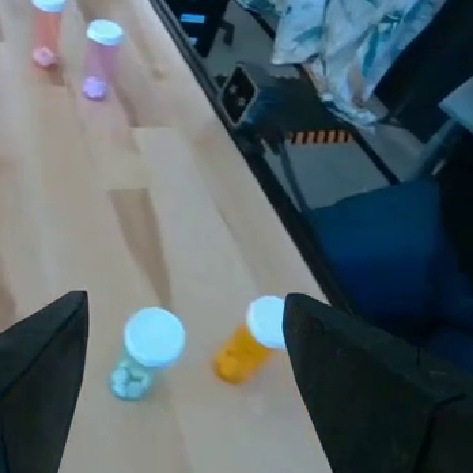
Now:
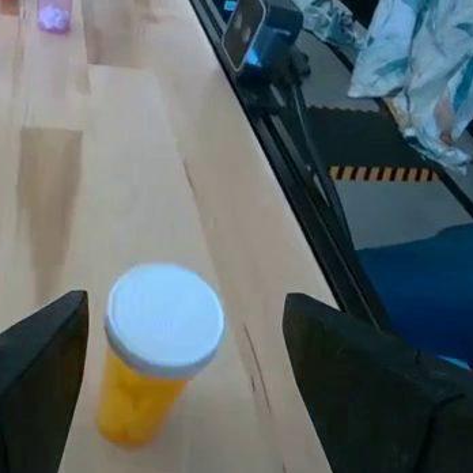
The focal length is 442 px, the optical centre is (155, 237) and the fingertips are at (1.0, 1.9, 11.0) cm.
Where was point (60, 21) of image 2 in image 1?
[103, 91]
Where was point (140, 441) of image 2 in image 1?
[242, 379]
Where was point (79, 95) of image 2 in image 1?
[132, 155]
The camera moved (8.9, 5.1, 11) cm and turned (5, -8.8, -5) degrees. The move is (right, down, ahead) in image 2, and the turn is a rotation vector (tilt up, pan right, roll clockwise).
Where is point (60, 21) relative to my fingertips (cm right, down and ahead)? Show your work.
In image 1: (103, 91)
Lens distortion: small
Without the rotation = (103, 91) rotated by (-5, 8.8, 5) degrees = (182, 132)
Shift in x = 182 − 60 = 122 px
Pixels from centre = 182 − 155 = 27 px
Depth = (focal length × move right − pixels from centre × move ahead) / shift = (442 × 8.9 − 27 × 11) / 122 = (3933.8 − 297) / 122 = 3636.8 / 122 = 29.8 cm
Right of the camera = (x − centre x) × depth / focal length = (60 − 155) × 29.8 / 442 = -6.4 cm
Down from the camera = (y − centre y) × depth / focal length = (21 − 237) × 29.8 / 442 = -14.6 cm
From the fingertips = (right, down, depth) − fingertips = (-6.4, -14.6, 29.8) − (1.0, 1.9, 11.0) = (-7.4, -16.5, 18.8) cm
Would the fingertips close on that exact spot? no
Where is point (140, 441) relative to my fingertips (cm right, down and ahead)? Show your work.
In image 1: (242, 379)
Lens distortion: small
Without the rotation = (242, 379) rotated by (-5, 8.8, 5) degrees = (304, 441)
Shift in x = 304 − 140 = 164 px
Pixels from centre = 304 − 155 = 149 px
Depth = (focal length × move right − pixels from centre × move ahead) / shift = (442 × 8.9 − 149 × 11) / 164 = (3933.8 − 1639) / 164 = 2294.8 / 164 = 14.0 cm
Right of the camera = (x − centre x) × depth / focal length = (140 − 155) × 14.0 / 442 = -0.5 cm
Down from the camera = (y − centre y) × depth / focal length = (441 − 237) × 14.0 / 442 = 6.5 cm
From the fingertips = (right, down, depth) − fingertips = (-0.5, 6.5, 14.0) − (1.0, 1.9, 11.0) = (-1.5, 4.6, 3.0) cm
Would the fingertips close on that exact spot? no
